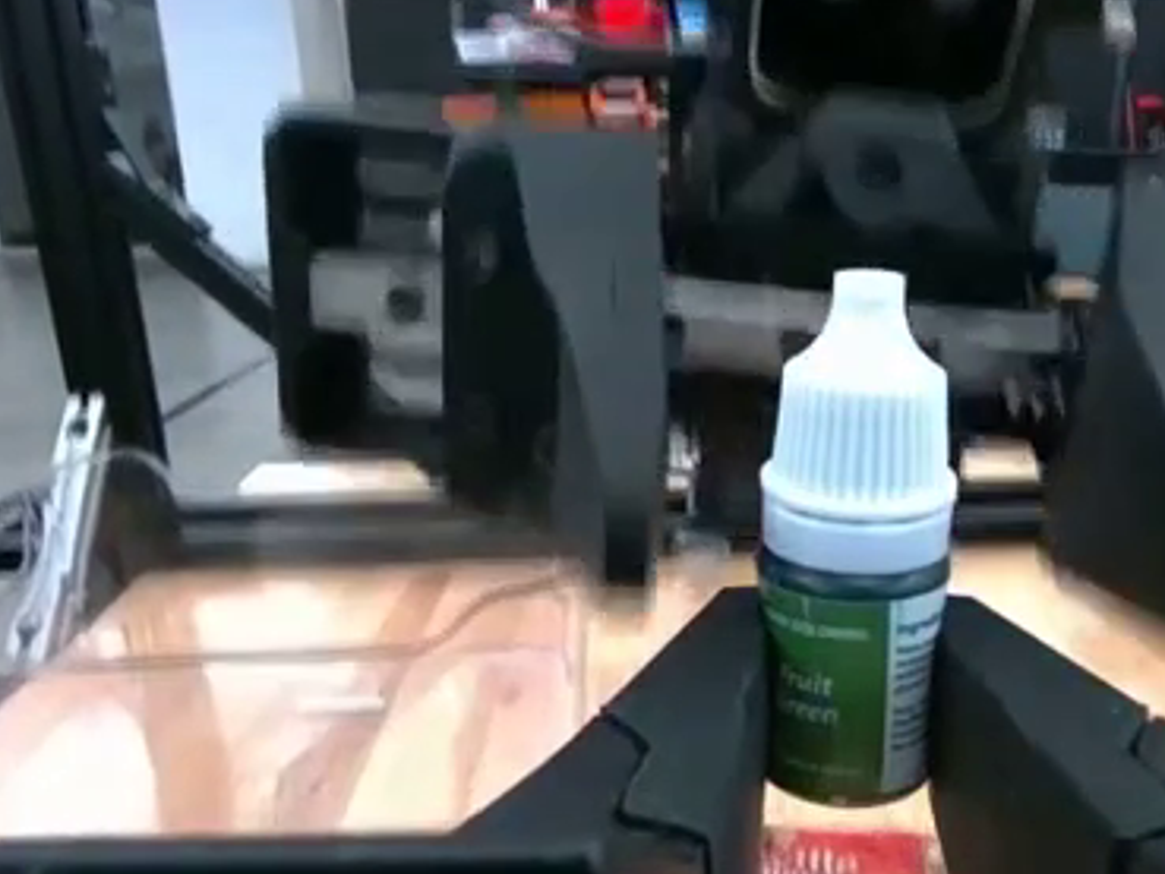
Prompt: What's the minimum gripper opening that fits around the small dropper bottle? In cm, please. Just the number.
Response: 1.7

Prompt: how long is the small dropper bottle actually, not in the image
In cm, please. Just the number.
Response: 5.1

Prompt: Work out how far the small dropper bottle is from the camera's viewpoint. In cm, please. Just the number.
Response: 9.1

